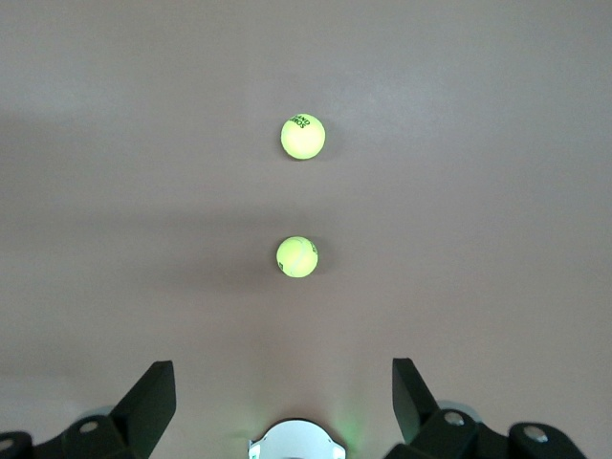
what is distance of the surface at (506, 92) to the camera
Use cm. roughly 57.8 centimetres
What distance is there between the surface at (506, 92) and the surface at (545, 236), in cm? roughly 25.1 centimetres
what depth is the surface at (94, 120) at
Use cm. roughly 60.4 centimetres
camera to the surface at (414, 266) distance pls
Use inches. roughly 25.3 inches
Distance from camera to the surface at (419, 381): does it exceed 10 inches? no
